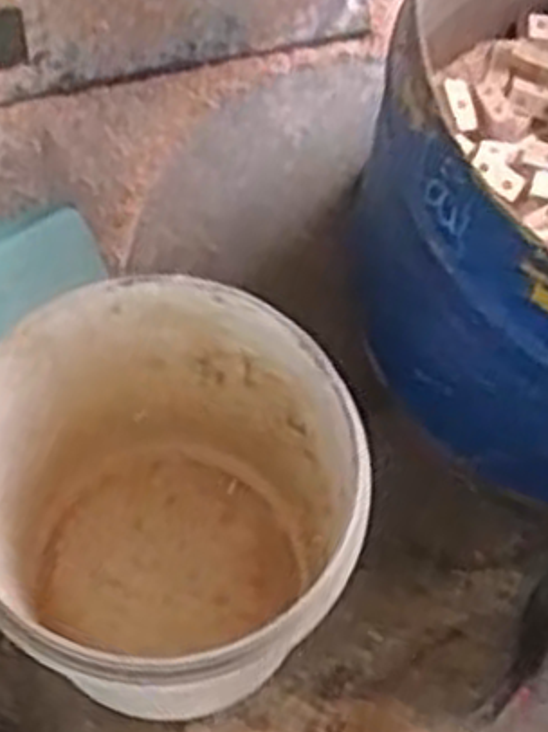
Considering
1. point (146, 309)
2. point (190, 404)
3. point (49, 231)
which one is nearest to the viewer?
point (146, 309)

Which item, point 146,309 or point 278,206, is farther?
point 278,206

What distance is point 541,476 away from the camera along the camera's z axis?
4.057 ft

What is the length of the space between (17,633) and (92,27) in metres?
0.848

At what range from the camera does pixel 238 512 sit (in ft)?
4.252

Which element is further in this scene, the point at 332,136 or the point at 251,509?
the point at 332,136

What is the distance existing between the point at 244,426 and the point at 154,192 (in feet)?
1.225

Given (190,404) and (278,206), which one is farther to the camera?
(278,206)

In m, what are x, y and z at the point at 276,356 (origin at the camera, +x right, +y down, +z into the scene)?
(0.002, -0.007, 1.035)

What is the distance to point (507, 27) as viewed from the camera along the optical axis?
4.841ft

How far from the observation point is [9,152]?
1.456 meters

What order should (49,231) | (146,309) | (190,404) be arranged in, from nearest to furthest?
(146,309) → (190,404) → (49,231)

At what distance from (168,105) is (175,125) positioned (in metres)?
0.031

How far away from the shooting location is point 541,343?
1048 mm

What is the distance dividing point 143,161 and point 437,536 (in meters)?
0.524

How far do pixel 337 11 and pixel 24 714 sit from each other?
872 mm

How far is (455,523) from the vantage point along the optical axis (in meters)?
1.290

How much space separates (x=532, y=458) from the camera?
120.2 centimetres

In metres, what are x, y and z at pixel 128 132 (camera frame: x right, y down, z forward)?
(-0.164, -0.261, 1.474)

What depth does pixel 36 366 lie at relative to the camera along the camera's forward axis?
1043mm

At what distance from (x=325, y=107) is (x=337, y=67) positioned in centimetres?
5.2

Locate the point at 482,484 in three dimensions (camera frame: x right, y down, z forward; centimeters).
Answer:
(20.8, 11.9, 128.9)

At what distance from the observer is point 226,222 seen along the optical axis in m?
1.439
